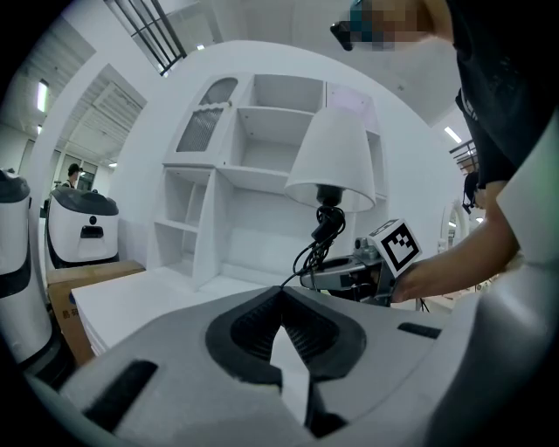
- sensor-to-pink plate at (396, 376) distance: Not in frame
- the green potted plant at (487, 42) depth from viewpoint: Green potted plant not visible
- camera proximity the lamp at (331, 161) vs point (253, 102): The lamp at (331, 161)
